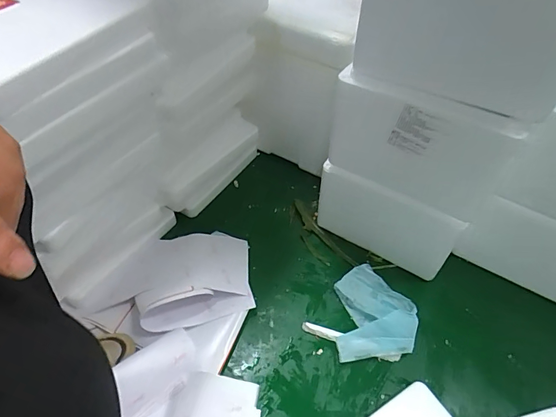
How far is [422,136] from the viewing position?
21.46 inches

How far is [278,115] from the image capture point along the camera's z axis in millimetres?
770

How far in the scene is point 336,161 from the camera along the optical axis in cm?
69.5

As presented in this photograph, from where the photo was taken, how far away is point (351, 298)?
2.338ft

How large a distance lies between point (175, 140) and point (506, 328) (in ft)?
2.163

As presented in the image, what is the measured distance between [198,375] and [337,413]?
220 mm

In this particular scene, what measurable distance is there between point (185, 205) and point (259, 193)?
17.5cm

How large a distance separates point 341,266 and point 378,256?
0.253ft

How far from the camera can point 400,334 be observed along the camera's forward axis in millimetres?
659

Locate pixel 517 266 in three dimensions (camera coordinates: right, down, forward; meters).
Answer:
(0.436, 0.105, 0.715)

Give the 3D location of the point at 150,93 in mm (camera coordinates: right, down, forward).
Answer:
(-180, -161, 541)

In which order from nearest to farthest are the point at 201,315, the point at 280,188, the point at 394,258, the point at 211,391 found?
the point at 211,391 → the point at 201,315 → the point at 394,258 → the point at 280,188

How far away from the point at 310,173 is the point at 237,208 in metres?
0.196

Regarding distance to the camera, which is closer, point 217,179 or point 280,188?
point 217,179

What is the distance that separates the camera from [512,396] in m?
0.620

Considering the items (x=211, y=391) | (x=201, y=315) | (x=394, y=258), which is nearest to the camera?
(x=211, y=391)

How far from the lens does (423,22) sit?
2.323 feet

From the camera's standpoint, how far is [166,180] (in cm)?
71.6

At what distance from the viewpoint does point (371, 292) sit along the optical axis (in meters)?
0.715

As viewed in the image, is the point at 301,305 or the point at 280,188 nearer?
the point at 301,305

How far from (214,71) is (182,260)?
358 millimetres

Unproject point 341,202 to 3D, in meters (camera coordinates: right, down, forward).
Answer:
(0.122, -0.012, 0.749)
